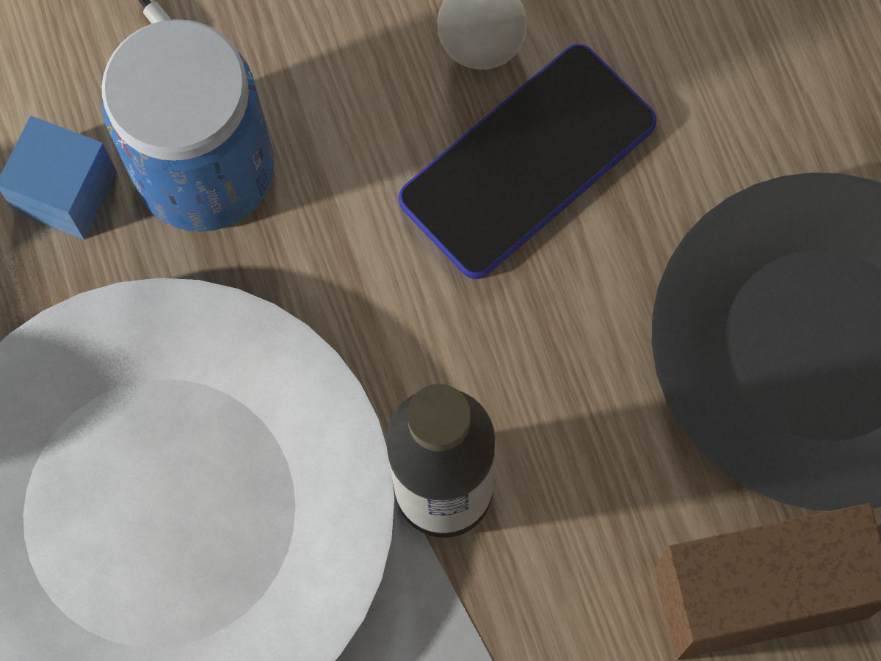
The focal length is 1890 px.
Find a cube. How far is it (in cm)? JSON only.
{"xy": [57, 177], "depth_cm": 107.0}
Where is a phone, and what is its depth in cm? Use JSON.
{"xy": [527, 161], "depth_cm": 110.8}
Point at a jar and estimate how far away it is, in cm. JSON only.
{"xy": [188, 125], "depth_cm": 99.5}
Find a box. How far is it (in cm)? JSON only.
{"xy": [771, 581], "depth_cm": 96.8}
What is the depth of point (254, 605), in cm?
103.9
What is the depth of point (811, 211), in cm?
109.3
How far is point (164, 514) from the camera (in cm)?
105.5
